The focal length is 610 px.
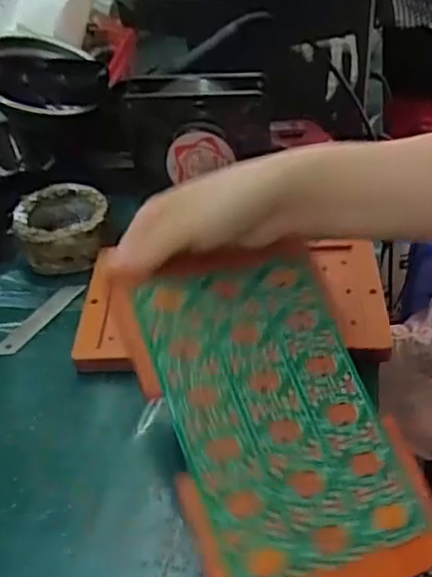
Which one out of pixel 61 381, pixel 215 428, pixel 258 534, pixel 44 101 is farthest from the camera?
pixel 44 101

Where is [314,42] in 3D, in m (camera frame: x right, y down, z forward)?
(0.098, -0.228, 0.656)

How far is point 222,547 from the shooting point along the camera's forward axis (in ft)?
0.995

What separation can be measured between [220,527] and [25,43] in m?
0.543

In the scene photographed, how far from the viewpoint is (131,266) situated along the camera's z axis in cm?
38.9

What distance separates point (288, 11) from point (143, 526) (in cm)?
49.5

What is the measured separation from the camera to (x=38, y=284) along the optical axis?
21.96 inches

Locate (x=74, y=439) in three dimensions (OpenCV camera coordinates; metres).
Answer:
(-0.099, 0.106, 0.423)

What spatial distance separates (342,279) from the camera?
1.755ft

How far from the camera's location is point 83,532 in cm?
36.6

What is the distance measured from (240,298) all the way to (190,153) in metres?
0.202

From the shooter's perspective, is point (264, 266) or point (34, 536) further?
point (264, 266)

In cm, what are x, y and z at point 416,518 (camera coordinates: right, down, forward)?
(11.5, 13.1, 32.3)

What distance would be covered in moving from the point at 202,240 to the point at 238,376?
8.7cm

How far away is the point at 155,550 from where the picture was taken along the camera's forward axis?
0.348 metres

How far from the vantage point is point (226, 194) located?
388mm

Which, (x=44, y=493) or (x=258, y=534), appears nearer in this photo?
(x=258, y=534)

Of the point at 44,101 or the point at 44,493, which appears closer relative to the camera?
the point at 44,493

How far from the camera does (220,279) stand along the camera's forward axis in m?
0.400

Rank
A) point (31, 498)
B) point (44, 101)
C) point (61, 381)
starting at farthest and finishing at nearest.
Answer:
point (44, 101) > point (61, 381) > point (31, 498)

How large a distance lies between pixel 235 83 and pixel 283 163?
189 millimetres

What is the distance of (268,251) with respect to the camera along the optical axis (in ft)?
1.347

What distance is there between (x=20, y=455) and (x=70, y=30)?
0.572 m
